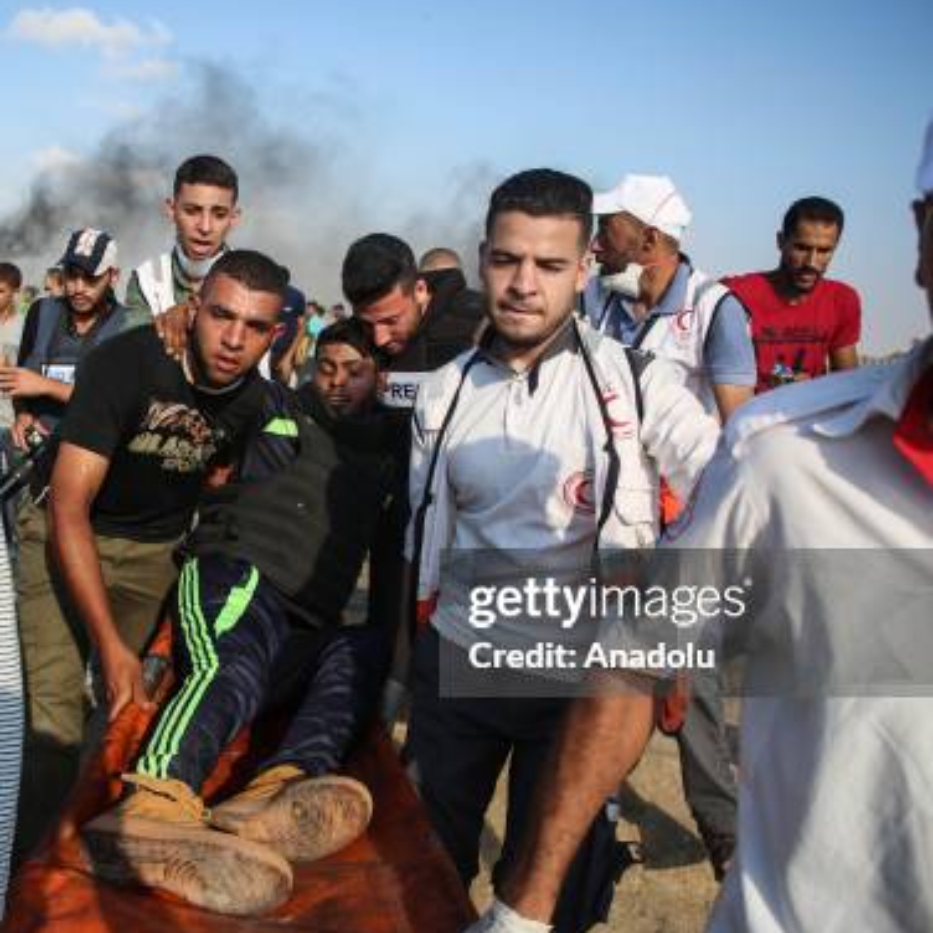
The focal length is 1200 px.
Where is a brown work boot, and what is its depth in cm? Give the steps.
Location: (182, 852)
Endpoints: (95, 817), (289, 894)
Size in pixels = sqrt((289 - 95)**2 + (894 - 817)**2) = 209 px
Physical size ~ 28.2 cm
Distance from the camera = focal length * physical size / size in pixels = 1200 * 28.2 / 209 = 161.9 cm
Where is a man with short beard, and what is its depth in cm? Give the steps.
Location: (532, 512)
Endpoints: (495, 884), (569, 177)
Size in pixels = sqrt((569 - 495)**2 + (884 - 177)**2) = 711 px
Physical size ~ 112.7 cm
Distance from the camera = focal length * physical size / size in pixels = 1200 * 112.7 / 711 = 190.2 cm
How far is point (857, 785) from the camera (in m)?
0.96
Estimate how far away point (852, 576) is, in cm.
98.5
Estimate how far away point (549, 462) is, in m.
1.84
